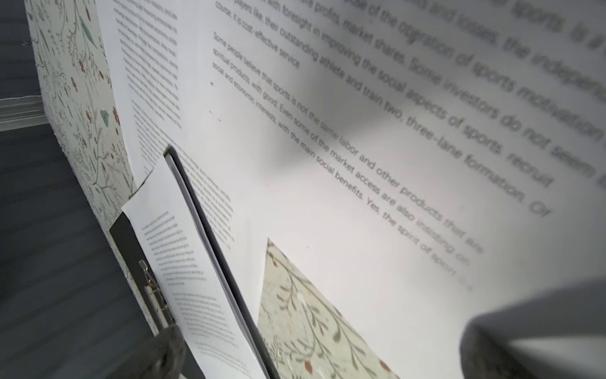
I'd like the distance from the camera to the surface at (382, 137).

3.5 in

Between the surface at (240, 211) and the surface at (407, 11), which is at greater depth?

the surface at (240, 211)

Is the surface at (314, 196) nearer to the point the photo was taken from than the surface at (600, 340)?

no

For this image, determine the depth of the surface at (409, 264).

3.8 in

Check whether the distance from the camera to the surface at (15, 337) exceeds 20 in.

yes

